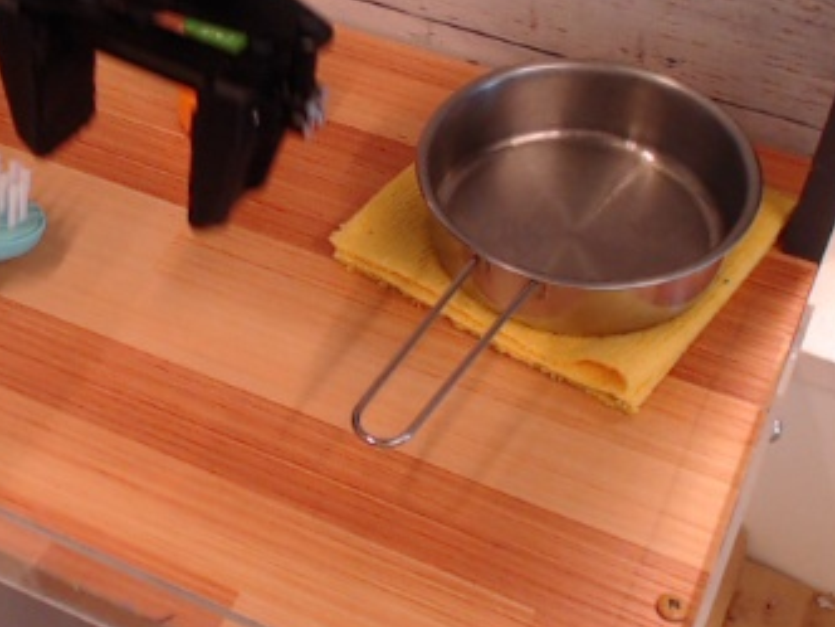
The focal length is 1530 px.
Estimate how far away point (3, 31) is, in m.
0.396
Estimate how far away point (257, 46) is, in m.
0.372
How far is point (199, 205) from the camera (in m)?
0.395
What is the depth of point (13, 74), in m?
0.403
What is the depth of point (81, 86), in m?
0.428
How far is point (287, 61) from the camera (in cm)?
37.3
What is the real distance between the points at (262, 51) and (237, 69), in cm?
0.8
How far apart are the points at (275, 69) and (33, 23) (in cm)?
6.7
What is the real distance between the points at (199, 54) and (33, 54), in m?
0.047
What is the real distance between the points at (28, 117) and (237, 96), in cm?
7.2
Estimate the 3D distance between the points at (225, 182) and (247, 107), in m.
0.026
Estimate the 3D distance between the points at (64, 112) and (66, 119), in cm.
0.4
